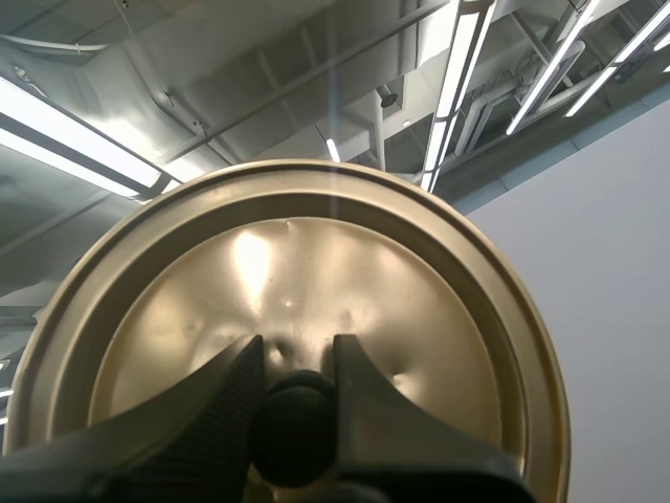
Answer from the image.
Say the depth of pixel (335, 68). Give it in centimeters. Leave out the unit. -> 176.5
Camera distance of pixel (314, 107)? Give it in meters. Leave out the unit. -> 1.944
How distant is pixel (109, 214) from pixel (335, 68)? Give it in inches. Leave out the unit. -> 50.7
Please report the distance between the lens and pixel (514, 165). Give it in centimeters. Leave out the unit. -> 359.1
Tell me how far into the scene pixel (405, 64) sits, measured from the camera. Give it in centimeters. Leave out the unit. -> 194.5
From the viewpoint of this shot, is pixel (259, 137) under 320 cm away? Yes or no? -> yes
